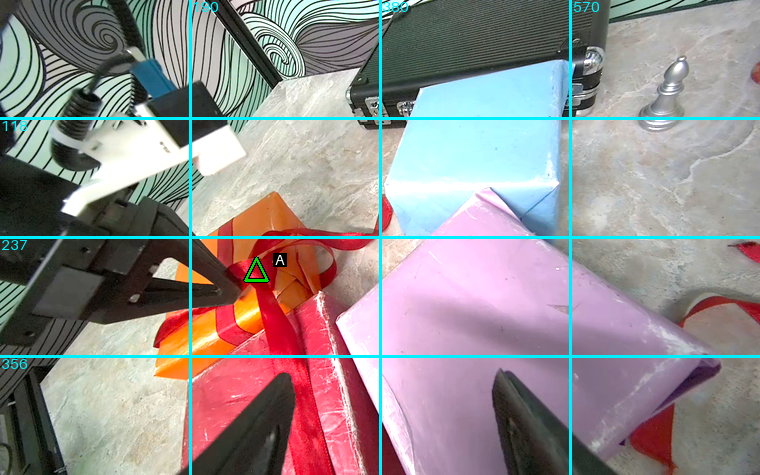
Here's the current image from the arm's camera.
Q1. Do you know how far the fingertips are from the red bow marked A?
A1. Around 6.3 inches

